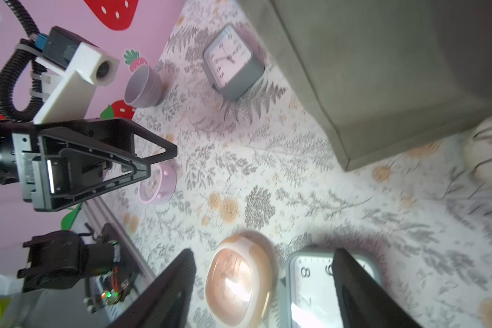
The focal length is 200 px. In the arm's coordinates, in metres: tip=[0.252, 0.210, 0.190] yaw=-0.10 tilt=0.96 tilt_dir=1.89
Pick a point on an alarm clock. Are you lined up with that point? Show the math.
Alarm clock: at (233, 68)
Going straight down, the gripper lands at: (337, 246)
Gap right in the image ≈ -0.160 m
Gap up in the image ≈ 0.304 m
Image right, in the arm's axes = (cos(yaw), sin(yaw)) = (cos(-0.10), sin(-0.10)) = (0.995, -0.100)
Image up, in the arm's axes = (-sin(yaw), cos(yaw)) = (0.100, 0.995)
Move = gap right × image right + gap up × image up = -0.160 × (0.995, -0.100) + 0.304 × (0.100, 0.995) = (-0.129, 0.318) m
Goal = tip + move = (0.252, 0.210) + (-0.129, 0.318) = (0.123, 0.528) m
Distance to move = √((-0.129)² + 0.318²) = 0.343 m
Lined up (within 0.02 m)? 0.343 ≥ 0.02, so no
